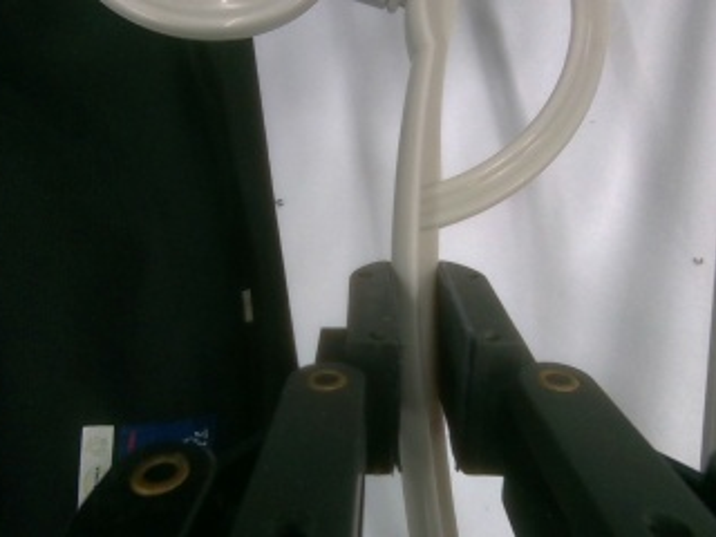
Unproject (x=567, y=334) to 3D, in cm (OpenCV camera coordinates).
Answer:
(7.0, 2.2, 16.1)

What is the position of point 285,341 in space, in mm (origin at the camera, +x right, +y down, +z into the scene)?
(-27, 27, 183)

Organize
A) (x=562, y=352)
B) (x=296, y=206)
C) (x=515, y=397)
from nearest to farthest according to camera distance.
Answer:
(x=515, y=397)
(x=562, y=352)
(x=296, y=206)

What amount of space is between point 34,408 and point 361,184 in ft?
0.520

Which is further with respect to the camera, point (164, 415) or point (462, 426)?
point (164, 415)

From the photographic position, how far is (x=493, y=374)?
6.9 centimetres

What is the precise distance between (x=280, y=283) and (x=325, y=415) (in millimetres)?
132

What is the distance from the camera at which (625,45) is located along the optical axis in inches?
6.90

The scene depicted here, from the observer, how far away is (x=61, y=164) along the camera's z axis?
224 millimetres

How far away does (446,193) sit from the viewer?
92 mm

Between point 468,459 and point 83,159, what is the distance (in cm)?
22.3

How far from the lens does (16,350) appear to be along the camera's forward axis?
0.661 feet

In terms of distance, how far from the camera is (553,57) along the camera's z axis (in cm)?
17.9

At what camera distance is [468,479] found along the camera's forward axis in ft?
0.511

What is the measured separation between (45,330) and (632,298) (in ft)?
0.737

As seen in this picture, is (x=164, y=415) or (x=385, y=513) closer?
(x=385, y=513)

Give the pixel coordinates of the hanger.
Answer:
(415, 278)

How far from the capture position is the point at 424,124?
0.309 feet
